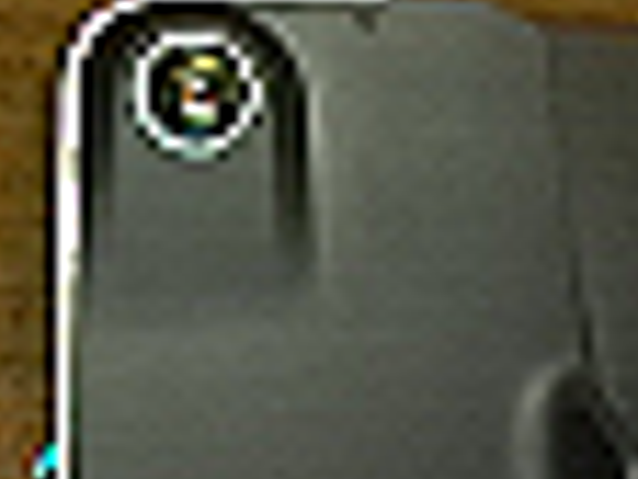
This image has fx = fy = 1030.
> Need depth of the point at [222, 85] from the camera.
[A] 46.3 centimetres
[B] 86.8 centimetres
A
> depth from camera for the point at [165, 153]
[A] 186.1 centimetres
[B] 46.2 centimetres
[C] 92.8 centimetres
B
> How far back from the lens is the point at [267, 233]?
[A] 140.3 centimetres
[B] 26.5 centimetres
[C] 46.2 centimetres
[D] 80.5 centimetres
C
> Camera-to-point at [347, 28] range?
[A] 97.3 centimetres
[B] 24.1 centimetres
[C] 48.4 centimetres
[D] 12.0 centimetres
C
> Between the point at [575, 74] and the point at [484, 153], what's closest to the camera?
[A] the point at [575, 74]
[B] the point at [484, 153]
B
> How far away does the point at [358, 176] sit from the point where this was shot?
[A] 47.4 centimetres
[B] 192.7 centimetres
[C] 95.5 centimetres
A
